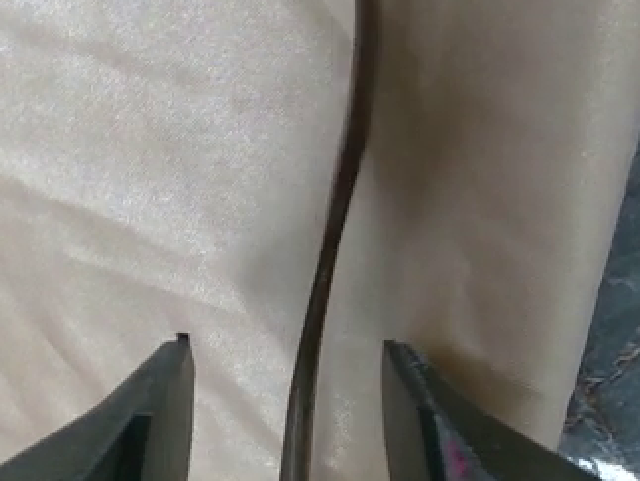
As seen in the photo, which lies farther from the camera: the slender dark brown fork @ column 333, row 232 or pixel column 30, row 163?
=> I think pixel column 30, row 163.
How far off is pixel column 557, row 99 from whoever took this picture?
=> Roughly 13.3 centimetres from the viewpoint.
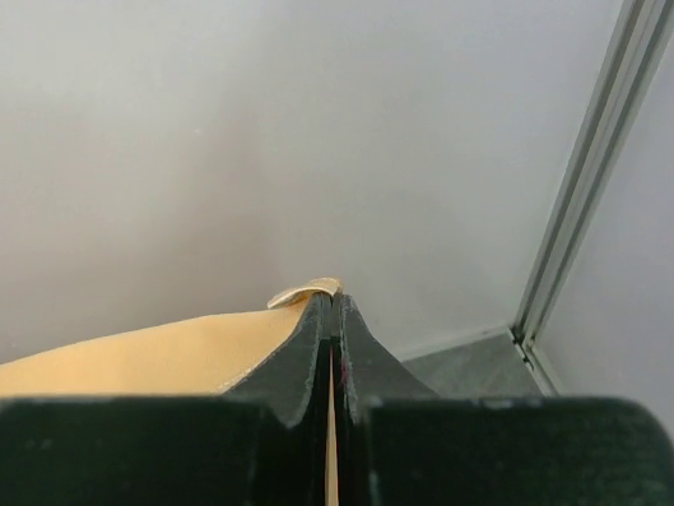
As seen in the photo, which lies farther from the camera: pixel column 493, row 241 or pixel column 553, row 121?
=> I think pixel column 493, row 241.
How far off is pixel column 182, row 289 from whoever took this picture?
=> Roughly 49.0 centimetres from the viewpoint.
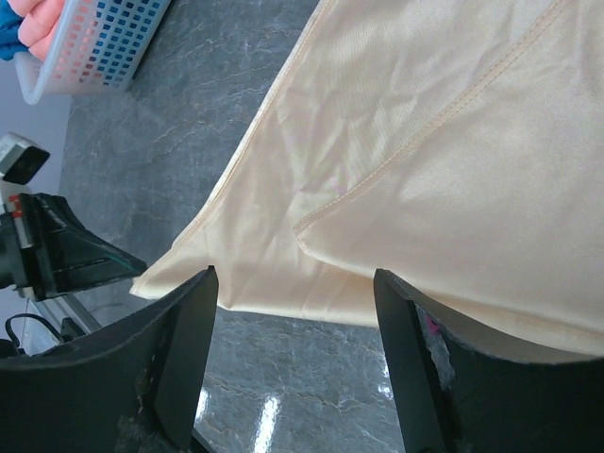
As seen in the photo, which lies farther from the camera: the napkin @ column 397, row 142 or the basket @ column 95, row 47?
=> I think the basket.
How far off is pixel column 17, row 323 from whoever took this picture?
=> Roughly 69.1 centimetres from the viewpoint.
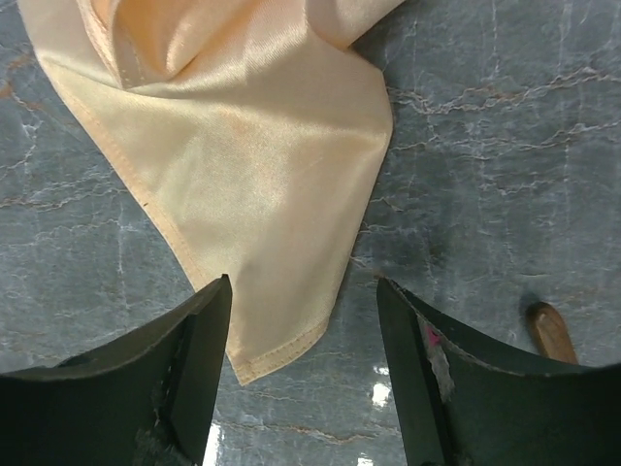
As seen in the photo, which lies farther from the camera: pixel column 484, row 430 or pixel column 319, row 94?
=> I think pixel column 319, row 94.
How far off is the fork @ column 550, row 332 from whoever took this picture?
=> Roughly 14.2 centimetres from the viewpoint.
